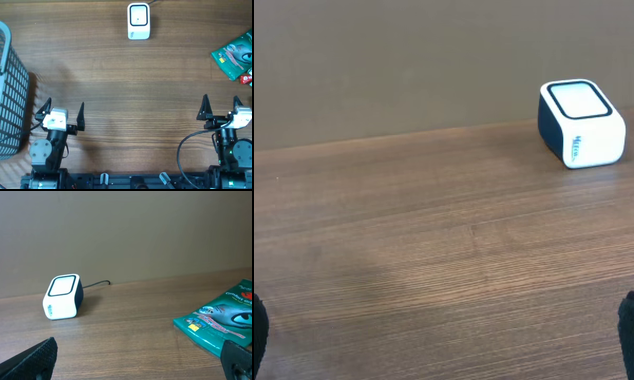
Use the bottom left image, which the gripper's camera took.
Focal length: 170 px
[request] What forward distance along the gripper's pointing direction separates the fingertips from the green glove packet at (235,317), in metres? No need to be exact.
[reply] 0.23 m more.
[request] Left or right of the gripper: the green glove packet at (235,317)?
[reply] That's right.
